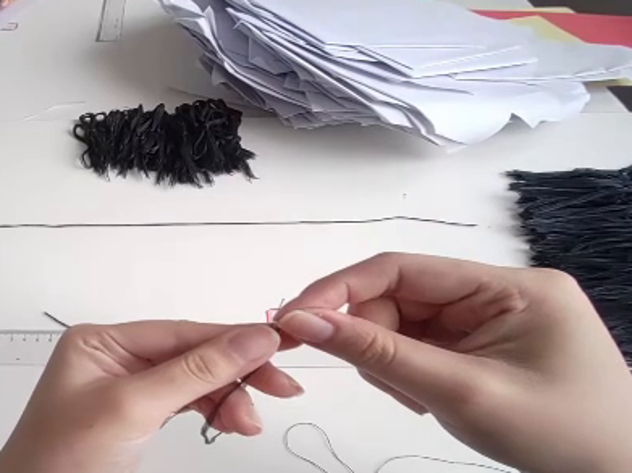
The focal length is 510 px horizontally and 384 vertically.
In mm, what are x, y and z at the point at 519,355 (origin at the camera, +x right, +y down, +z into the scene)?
(54, 47, 180)

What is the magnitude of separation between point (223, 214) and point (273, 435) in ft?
0.788

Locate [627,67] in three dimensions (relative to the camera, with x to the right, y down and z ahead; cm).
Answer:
(28.0, -21.7, 69.7)

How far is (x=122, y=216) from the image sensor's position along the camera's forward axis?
0.436 metres

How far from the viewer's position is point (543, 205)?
1.756 ft

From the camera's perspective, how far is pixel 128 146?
480mm

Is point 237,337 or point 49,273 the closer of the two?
point 237,337

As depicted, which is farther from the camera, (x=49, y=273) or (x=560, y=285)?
(x=49, y=273)

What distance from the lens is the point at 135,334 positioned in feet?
0.595

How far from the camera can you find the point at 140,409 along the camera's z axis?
0.152m

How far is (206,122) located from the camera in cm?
49.7

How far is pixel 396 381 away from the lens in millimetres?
173

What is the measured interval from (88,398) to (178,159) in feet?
1.198

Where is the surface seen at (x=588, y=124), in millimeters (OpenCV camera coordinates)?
(233, -137, 643)

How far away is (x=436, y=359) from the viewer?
17.5cm

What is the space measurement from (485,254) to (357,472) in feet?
0.839

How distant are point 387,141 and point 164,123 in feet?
0.713

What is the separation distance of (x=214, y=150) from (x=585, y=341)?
0.370 meters

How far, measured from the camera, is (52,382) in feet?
0.537

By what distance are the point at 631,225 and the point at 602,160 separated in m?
0.119
